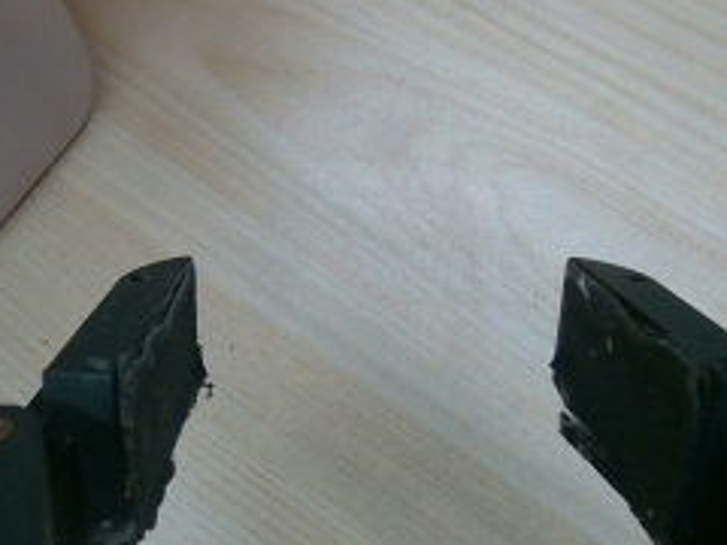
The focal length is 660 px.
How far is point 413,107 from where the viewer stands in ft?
0.614

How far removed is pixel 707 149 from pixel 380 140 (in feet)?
0.302

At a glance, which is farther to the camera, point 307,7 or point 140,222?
point 307,7

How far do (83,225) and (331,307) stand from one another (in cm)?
7.0

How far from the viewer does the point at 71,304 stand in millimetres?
165

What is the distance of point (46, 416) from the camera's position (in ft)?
0.226

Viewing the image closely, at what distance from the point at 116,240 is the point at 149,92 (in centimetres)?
4.5

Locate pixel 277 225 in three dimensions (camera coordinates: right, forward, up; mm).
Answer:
(-23, 175, 13)

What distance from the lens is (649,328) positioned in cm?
8.2

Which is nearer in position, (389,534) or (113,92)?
(389,534)

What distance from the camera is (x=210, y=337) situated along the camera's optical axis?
0.544 feet

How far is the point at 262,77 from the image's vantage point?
18.6 centimetres

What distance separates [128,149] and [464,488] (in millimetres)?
125

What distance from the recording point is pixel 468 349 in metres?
0.170

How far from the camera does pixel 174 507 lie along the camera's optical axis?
155 millimetres

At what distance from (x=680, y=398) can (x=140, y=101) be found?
158mm

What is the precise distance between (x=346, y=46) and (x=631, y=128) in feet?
0.276

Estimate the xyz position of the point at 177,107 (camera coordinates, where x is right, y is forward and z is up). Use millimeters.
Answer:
(-53, 182, 47)

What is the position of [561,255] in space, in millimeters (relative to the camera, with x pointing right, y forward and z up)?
(52, 179, 4)

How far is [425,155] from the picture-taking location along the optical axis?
0.183 metres

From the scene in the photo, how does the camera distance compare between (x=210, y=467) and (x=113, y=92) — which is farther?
(x=113, y=92)
